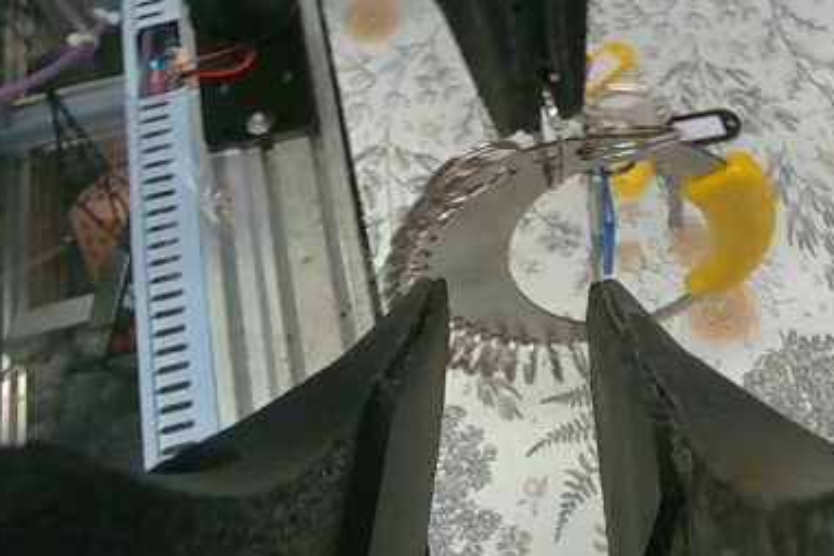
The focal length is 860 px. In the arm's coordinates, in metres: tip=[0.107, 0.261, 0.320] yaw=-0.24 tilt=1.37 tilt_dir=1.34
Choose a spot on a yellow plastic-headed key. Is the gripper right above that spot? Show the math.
Yellow plastic-headed key: pixel (731, 192)
Where the gripper would land: (549, 525)
Gap right in the image ≈ 0.047 m
Gap up in the image ≈ 0.037 m
Image right, in the arm's axes = (cos(yaw), sin(yaw)) = (cos(-0.24), sin(-0.24)) = (0.971, -0.238)
Image up, in the arm's axes = (-sin(yaw), cos(yaw)) = (0.238, 0.971)
Move = gap right × image right + gap up × image up = 0.047 × (0.971, -0.238) + 0.037 × (0.238, 0.971) = (0.054, 0.025) m
Target = tip + move = (0.107, 0.261) + (0.054, 0.025) = (0.161, 0.286) m
Length of the move = √(0.054² + 0.025²) = 0.060 m
Lined up (within 0.02 m)? 0.060 ≥ 0.02, so no
